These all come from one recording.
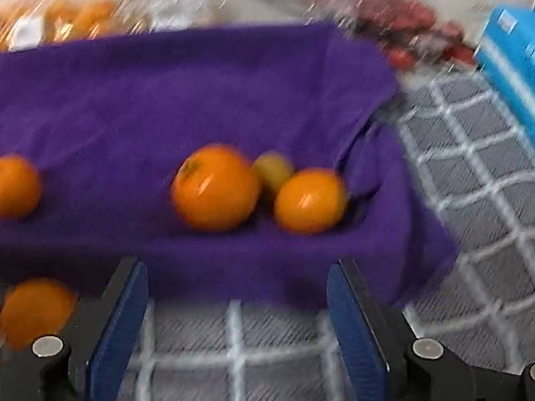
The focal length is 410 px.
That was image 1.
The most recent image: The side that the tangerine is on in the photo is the left.
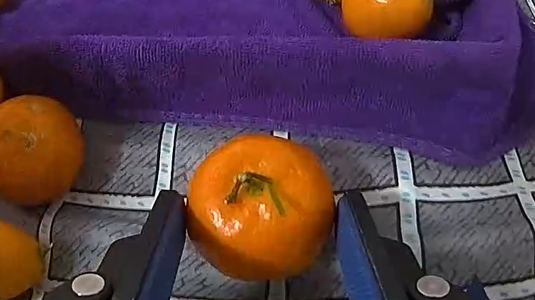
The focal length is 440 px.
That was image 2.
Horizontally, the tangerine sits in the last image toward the right.
